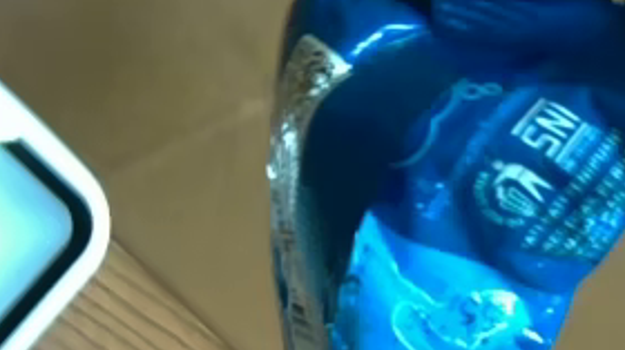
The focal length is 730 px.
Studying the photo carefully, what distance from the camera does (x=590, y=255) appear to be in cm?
6.8

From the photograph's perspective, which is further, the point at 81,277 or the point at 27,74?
the point at 27,74

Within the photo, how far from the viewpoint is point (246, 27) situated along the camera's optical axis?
270mm

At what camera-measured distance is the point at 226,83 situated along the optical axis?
0.950 feet

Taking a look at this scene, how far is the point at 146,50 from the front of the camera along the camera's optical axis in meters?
0.289

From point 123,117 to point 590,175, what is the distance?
0.269 m

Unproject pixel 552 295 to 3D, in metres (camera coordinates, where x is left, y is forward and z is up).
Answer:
(-0.024, 0.070, -0.012)

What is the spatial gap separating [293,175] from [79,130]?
0.868ft

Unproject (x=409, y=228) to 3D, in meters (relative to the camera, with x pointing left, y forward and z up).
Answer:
(-0.010, 0.070, -0.005)

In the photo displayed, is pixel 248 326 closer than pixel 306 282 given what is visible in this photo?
No

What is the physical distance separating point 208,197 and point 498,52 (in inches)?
10.51

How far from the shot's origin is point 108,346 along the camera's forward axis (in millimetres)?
335

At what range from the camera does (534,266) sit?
0.069 m

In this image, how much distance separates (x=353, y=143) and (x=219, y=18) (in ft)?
0.678

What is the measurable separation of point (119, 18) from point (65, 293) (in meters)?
0.106

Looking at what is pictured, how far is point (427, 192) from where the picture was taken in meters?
0.070

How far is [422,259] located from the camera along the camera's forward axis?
7.1 cm

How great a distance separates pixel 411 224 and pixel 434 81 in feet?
0.049

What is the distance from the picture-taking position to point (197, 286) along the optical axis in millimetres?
371

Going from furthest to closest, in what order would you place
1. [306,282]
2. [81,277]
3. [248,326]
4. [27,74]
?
1. [248,326]
2. [27,74]
3. [81,277]
4. [306,282]

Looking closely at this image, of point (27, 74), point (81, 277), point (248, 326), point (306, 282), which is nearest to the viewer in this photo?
point (306, 282)

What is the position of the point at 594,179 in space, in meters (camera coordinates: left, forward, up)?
(-0.027, 0.067, 0.000)
